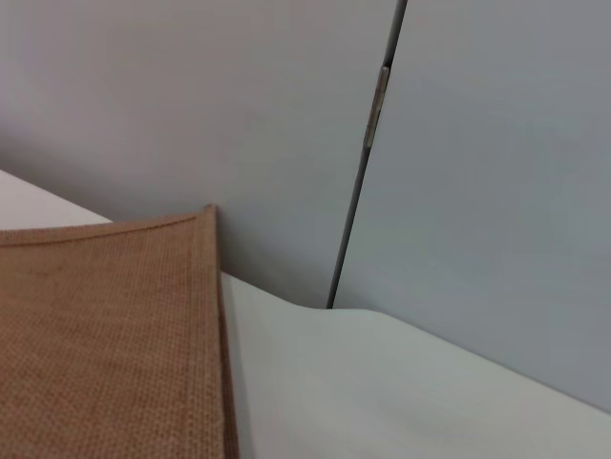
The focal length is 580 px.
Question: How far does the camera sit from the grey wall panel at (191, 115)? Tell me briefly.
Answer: 0.347 m or so.

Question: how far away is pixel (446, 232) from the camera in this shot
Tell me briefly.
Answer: Somewhere near 0.314 m.

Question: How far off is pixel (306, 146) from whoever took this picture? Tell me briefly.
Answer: 0.319 m.

